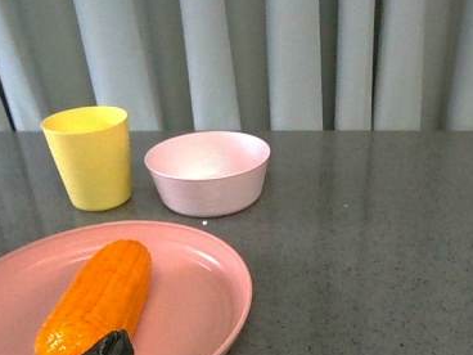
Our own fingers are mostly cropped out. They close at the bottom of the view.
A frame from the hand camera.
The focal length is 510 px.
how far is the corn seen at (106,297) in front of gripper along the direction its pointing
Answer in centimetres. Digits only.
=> 16.4
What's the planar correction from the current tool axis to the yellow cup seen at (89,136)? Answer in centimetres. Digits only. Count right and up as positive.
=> (-17.8, -8.7)
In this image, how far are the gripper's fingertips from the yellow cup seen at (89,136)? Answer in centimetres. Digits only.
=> 40.2
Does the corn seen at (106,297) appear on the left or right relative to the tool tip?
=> left
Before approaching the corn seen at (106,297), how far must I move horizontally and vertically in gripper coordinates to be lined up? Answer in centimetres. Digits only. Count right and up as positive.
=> (-11.3, -11.8)
